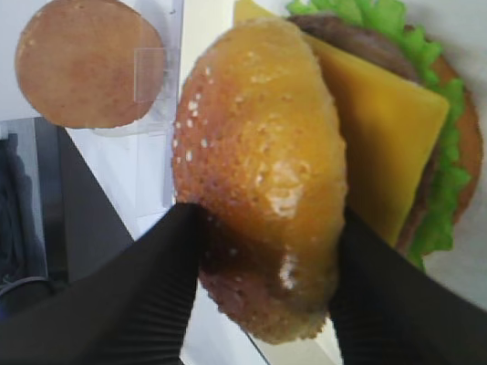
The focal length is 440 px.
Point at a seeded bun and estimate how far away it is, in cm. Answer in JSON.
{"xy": [258, 158], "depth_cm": 9.4}
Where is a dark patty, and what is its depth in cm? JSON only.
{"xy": [366, 44], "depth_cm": 12.5}
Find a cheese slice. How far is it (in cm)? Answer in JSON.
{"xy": [391, 118], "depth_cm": 11.3}
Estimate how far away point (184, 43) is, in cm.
25.7
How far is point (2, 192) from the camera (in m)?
1.175
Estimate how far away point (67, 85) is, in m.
0.298
